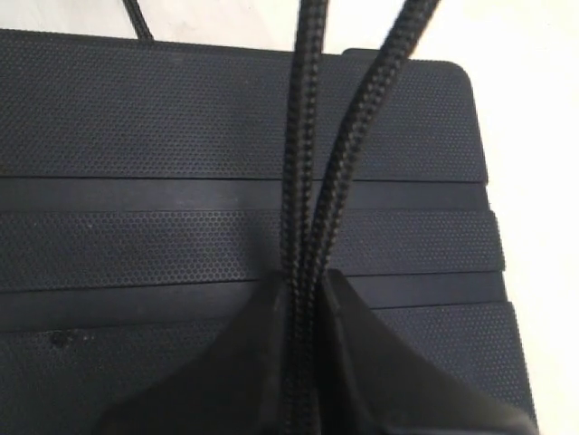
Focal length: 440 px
[INFO] point (x=100, y=335) camera range: 0.14 metres
[INFO] point (x=160, y=337) depth from viewpoint: 0.14 metres
[INFO] camera depth of point (x=202, y=107): 0.17 metres
[INFO] deeper of point (x=88, y=305) and point (x=372, y=175): Point (x=372, y=175)
[INFO] depth reading for point (x=213, y=364): 0.07 metres
[INFO] camera depth of point (x=550, y=146): 0.27 metres
